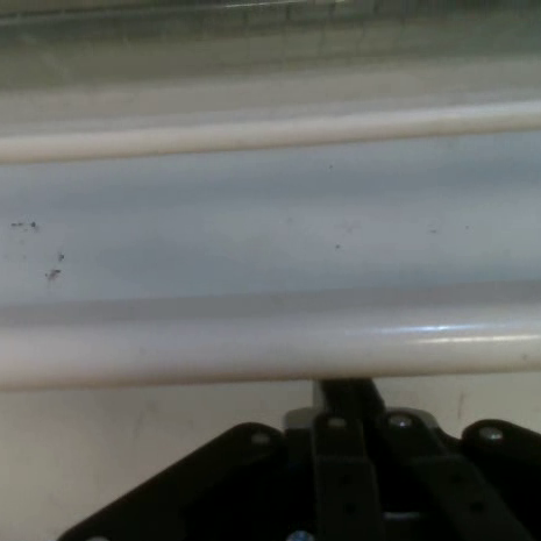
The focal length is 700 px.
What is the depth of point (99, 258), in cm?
31.3
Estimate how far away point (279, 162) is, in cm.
33.5
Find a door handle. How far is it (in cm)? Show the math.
Position in the image: (191, 349)
Endpoints: (212, 297), (216, 381)
Size in the image = √((216 - 212)² + (381 - 297)²) = 84 px
Physical size ≈ 1.8 cm
Distance from the camera = focal length × physical size / size in the image = 700 × 1.8 / 84 = 15.0 cm
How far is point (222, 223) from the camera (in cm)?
31.7
